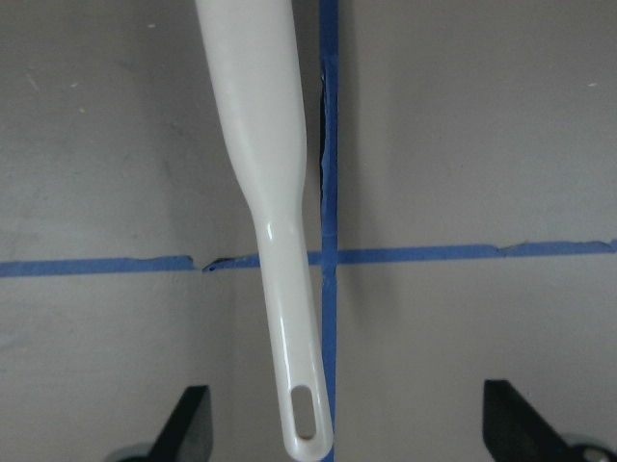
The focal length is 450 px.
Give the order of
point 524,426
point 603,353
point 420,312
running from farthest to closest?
point 603,353
point 420,312
point 524,426

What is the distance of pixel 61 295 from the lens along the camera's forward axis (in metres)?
0.274

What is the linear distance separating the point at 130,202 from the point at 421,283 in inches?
7.30

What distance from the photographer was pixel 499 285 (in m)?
0.294

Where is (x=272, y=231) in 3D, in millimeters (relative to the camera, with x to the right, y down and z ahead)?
(-17, -1, 209)

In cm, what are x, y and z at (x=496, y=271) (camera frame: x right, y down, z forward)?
(12.1, 2.6, 29.1)

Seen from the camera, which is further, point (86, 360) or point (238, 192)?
point (86, 360)

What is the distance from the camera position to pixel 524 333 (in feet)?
1.014

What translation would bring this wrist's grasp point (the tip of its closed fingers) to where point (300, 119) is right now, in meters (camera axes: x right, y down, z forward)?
(-0.016, -0.108, 0.038)

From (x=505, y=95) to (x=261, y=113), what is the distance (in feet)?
0.479

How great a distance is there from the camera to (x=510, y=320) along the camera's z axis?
0.304 meters

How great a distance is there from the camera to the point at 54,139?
24.3 centimetres

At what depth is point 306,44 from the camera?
0.770 ft

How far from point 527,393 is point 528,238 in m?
0.124

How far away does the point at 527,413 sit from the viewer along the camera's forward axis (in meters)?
0.121

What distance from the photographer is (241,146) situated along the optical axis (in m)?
0.199

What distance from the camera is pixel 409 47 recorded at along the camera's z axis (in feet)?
0.786

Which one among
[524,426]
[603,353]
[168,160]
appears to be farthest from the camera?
[603,353]

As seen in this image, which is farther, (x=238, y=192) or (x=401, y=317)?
(x=401, y=317)

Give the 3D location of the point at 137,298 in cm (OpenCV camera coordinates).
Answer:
(-10.7, 4.1, 27.8)

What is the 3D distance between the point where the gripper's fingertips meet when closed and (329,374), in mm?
154

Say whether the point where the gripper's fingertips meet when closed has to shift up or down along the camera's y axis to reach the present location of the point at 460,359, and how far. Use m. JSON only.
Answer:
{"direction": "down", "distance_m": 0.031}

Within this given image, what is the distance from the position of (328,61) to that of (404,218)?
10.2cm

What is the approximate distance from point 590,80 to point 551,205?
7.5cm

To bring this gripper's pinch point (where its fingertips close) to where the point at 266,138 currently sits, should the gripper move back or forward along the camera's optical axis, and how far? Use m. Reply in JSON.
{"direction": "forward", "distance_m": 0.037}

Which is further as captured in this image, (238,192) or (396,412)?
(396,412)

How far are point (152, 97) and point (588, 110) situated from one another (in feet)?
0.808
